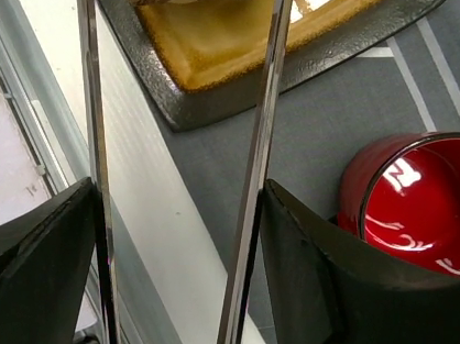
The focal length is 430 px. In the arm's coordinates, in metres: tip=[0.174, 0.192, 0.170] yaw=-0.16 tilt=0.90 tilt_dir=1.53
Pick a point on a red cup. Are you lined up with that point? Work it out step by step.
Red cup: pixel (455, 203)
Spot straight below the gripper: (221, 163)
Gap right in the picture ≈ 0.151 m
Gap up in the picture ≈ -0.024 m
Picture right, in the arm's axes = (cos(yaw), sin(yaw)) = (cos(-0.16), sin(-0.16)) = (0.987, -0.159)
Picture up, in the arm's axes = (-sin(yaw), cos(yaw)) = (0.159, 0.987)
Move = gap right · picture right + gap up · picture up = 0.151 · (0.987, -0.159) + (-0.024) · (0.159, 0.987) = (0.145, -0.048) m
Target = tip + move = (0.174, 0.192) + (0.145, -0.048) = (0.319, 0.144) m
Distance to move = √(0.145² + (-0.048)²) = 0.153 m
Lined up (within 0.02 m)? 0.153 ≥ 0.02, so no
